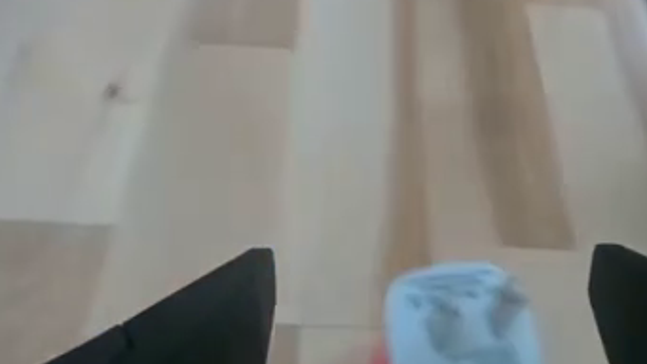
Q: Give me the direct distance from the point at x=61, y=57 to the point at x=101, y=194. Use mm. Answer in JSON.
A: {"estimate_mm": 64}
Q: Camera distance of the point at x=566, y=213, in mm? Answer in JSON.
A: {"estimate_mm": 190}
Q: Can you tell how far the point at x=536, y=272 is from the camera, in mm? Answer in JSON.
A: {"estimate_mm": 177}
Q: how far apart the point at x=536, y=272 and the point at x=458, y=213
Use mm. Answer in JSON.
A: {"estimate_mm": 29}
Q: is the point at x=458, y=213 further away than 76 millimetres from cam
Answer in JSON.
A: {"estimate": true}
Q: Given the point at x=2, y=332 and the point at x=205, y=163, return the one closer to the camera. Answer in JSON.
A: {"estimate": "point at x=2, y=332"}
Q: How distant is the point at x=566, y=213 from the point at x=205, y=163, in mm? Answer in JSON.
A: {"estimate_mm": 115}
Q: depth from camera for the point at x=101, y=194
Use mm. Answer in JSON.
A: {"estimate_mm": 190}
